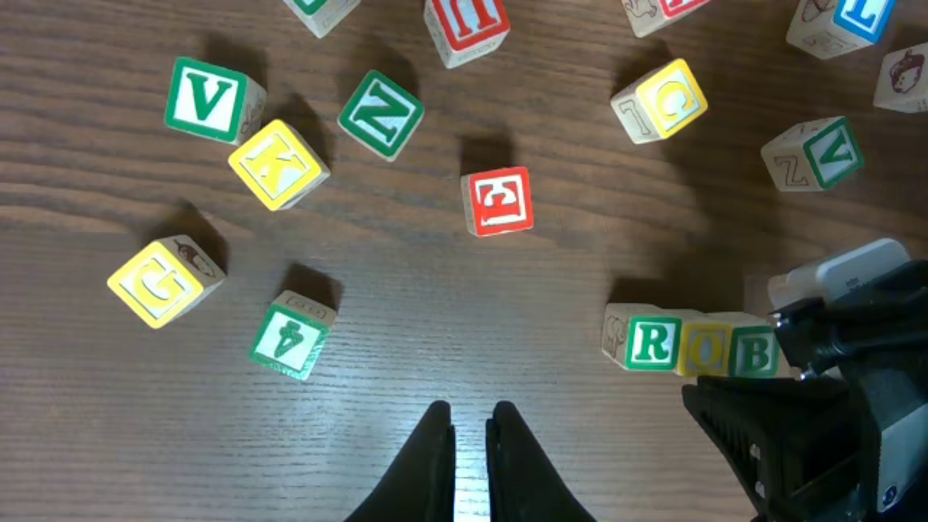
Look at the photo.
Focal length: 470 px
To centre the yellow block seen at (164,279) by extending the frame, which side should I extend, left or right? left
If the red block seen at (498,202) were shoved straight toward the yellow block seen at (164,279), which way would it slide in the camera's view, left or right? left
